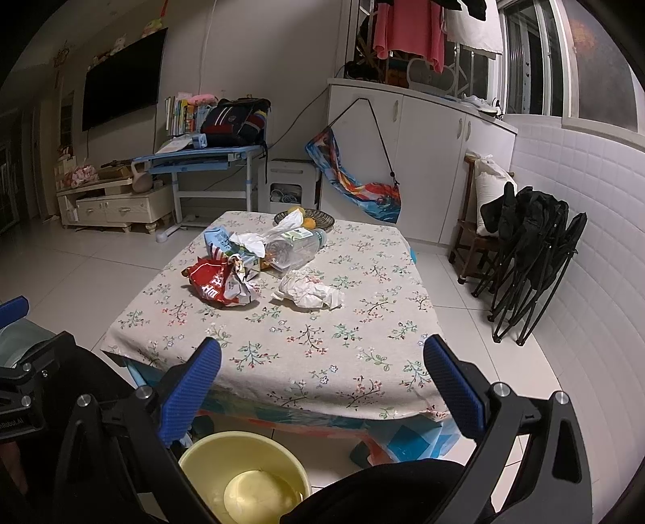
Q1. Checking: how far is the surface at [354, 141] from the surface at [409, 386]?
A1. Around 128.3 cm.

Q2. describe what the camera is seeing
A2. A tiled living room seen between two black gripper parts with blue pads, with a cloth-covered table holding wrappers and a plastic container, furniture along the walls and a TV.

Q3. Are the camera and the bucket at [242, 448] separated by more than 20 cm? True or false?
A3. true

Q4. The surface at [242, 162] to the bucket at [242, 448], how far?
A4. 135.5 cm

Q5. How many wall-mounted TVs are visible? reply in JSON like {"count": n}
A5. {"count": 1}

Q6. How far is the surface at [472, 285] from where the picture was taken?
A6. About 126.3 cm.

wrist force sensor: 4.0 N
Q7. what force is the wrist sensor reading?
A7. The wrist force sensor reads 4.0 N.

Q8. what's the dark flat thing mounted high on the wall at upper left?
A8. It's a flat-screen TV.

